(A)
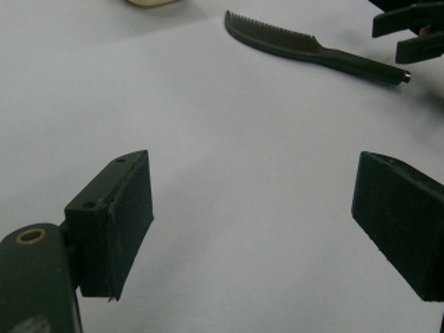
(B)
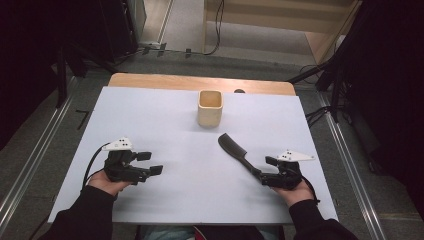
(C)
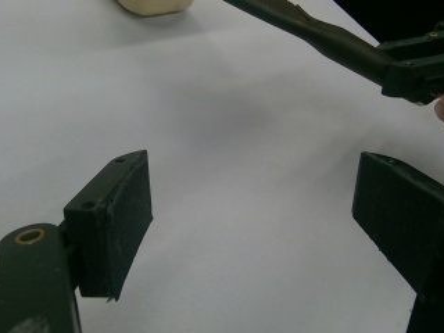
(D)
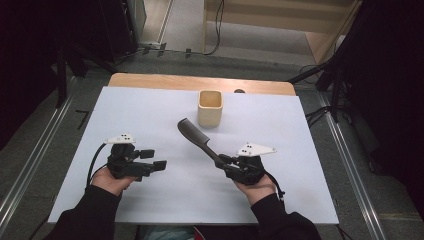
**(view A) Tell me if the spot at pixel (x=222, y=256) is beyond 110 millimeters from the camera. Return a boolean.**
true

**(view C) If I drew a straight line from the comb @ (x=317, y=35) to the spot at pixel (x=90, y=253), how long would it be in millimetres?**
roughly 170 millimeters

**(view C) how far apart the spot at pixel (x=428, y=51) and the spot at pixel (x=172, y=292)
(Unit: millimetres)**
roughly 234 millimeters

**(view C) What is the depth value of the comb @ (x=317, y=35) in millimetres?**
roughly 178 millimeters

